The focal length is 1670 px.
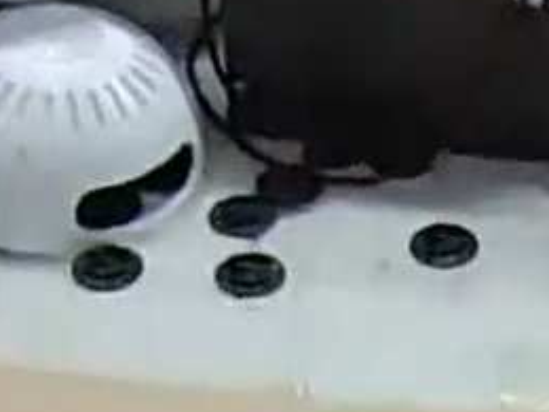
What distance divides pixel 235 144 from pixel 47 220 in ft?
0.311

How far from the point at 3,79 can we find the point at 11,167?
0.032 meters

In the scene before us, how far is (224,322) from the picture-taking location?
601 mm

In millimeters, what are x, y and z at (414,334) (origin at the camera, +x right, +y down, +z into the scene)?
(49, 45, 586)

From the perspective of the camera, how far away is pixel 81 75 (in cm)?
62.8

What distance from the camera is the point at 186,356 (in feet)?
1.929

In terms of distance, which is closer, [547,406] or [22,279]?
[547,406]

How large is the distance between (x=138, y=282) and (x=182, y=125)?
65 millimetres

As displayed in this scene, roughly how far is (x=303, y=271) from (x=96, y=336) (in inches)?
3.12

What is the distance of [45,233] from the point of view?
2.046 feet

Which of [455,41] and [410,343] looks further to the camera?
[455,41]

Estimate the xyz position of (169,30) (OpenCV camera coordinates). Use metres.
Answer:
(-0.043, -0.073, 0.709)

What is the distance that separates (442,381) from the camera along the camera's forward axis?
56.7 centimetres

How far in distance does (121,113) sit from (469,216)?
0.451 ft

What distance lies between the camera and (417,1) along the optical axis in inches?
24.98

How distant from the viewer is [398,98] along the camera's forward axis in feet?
2.127

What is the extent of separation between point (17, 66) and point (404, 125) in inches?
5.84

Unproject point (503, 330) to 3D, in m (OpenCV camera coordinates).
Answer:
(0.081, 0.044, 0.585)

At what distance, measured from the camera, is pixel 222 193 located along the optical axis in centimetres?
65.4

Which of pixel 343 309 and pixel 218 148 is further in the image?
pixel 218 148

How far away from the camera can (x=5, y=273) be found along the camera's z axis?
616 millimetres
